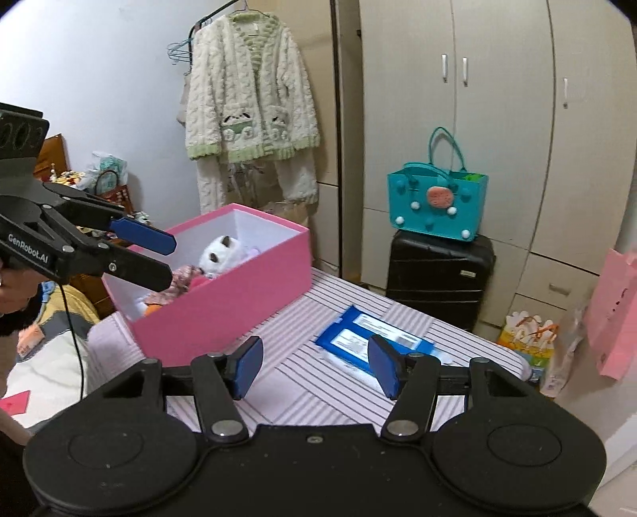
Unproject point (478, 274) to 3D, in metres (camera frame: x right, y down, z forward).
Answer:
(0.528, -0.008, 0.842)

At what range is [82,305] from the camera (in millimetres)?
918

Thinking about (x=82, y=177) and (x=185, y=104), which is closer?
(x=82, y=177)

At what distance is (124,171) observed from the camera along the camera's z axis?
3.982 feet

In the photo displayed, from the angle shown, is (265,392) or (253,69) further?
(253,69)

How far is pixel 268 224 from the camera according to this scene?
51.2 cm

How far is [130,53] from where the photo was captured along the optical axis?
985 millimetres

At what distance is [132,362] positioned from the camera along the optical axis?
1.196ft

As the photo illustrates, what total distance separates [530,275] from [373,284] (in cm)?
73.8

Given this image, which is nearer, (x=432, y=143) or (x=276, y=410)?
(x=276, y=410)

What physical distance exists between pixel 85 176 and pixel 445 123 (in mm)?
1531

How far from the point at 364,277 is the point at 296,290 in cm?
99.4

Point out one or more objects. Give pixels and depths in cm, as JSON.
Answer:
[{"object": "pack", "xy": [354, 343], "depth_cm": 35.8}, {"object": "fluffy cardigan", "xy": [251, 103], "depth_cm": 100.0}, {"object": "box", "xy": [223, 306], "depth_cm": 36.8}]

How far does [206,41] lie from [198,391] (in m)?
1.224

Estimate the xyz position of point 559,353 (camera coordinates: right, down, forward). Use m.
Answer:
(0.955, 0.299, 0.824)

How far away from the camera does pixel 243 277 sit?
37.8 centimetres

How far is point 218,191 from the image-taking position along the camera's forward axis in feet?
3.759

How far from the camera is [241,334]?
1.356 feet
